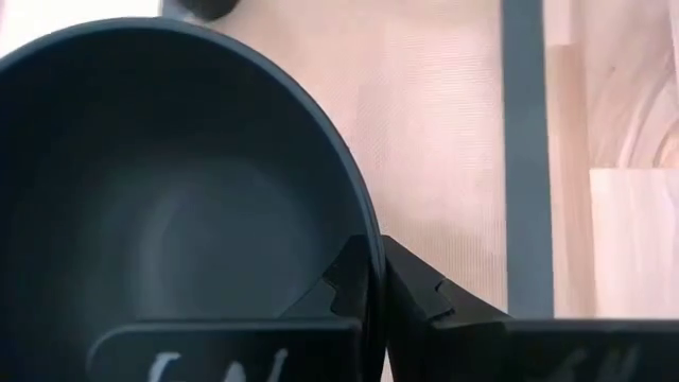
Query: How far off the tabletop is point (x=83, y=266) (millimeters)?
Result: About 106 millimetres.
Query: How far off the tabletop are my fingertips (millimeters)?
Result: About 114 millimetres.
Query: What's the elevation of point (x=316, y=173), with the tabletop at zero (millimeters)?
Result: About 106 millimetres.
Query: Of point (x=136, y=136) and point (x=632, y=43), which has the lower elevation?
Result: Point (x=632, y=43).
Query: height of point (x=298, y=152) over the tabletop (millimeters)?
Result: About 108 millimetres.
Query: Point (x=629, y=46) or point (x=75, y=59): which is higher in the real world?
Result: Point (x=75, y=59).
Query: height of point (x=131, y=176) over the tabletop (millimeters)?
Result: About 106 millimetres.
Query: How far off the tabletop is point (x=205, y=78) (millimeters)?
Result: About 128 millimetres.
